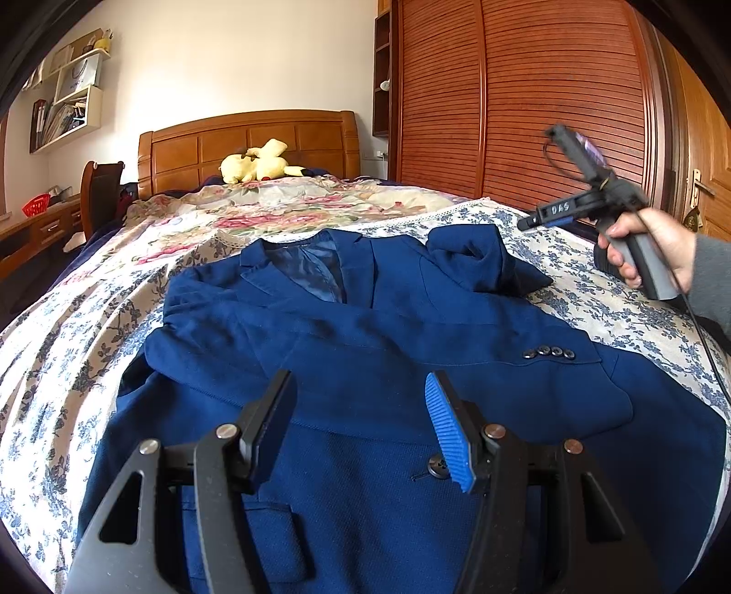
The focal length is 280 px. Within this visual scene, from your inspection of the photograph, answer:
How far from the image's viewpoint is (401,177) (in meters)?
1.508

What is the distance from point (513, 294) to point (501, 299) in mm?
41

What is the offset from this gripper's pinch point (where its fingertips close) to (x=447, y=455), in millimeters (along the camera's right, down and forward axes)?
(28, 16, -50)

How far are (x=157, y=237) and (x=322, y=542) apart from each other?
2.965ft

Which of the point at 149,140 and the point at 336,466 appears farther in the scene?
the point at 149,140

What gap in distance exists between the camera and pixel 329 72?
4.651 feet

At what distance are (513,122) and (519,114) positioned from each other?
4.2 centimetres

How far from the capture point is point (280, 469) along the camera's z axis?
0.449 ft

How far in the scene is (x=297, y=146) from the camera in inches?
59.58

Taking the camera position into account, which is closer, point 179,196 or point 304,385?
point 304,385

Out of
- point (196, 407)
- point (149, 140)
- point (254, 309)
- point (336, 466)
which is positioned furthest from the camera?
point (149, 140)

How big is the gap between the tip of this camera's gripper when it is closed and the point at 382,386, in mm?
81

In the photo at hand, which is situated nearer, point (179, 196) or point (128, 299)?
point (128, 299)

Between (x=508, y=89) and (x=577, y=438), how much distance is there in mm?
1106

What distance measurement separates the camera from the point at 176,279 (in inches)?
13.62

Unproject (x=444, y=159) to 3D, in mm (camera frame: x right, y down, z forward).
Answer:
(378, -676, 1149)

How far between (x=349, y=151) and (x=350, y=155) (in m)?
0.027

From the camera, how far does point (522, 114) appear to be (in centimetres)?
68.9

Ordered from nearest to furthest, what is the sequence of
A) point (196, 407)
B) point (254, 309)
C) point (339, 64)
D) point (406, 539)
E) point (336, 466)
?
point (406, 539)
point (336, 466)
point (196, 407)
point (254, 309)
point (339, 64)

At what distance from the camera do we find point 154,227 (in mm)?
799

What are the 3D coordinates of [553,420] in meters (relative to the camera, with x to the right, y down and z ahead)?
(0.136, 0.084, 0.155)

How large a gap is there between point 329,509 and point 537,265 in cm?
51.9

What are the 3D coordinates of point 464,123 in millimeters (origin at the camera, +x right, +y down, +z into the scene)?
(432, -771, 963)

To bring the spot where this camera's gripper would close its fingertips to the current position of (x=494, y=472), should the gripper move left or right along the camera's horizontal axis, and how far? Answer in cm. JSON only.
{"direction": "right", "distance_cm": 3.5}

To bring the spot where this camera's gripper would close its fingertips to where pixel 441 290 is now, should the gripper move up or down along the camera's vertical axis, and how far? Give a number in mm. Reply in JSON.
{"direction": "up", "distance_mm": 51}

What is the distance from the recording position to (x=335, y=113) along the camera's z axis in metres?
1.560

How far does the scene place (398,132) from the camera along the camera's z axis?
1.399 m
